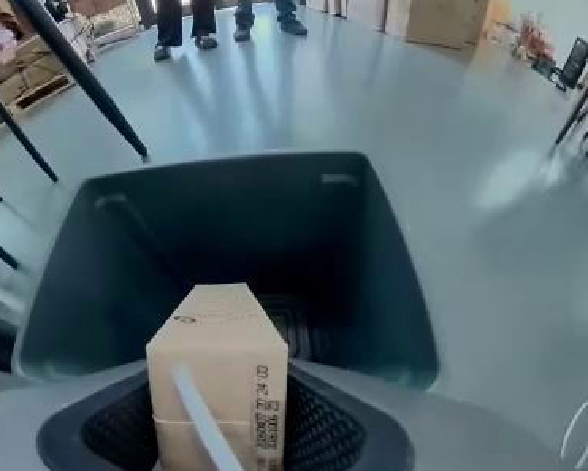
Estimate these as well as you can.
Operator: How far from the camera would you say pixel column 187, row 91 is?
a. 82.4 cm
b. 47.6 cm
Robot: a
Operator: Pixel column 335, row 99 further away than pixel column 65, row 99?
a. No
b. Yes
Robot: a
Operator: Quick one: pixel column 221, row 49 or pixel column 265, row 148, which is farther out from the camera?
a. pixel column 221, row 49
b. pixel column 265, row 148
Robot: a
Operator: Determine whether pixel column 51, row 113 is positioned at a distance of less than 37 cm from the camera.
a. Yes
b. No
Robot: b
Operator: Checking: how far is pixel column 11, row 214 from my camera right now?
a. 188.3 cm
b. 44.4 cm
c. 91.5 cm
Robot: b
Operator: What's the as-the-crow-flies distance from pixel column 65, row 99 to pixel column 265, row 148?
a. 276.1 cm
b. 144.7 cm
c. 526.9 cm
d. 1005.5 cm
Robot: b
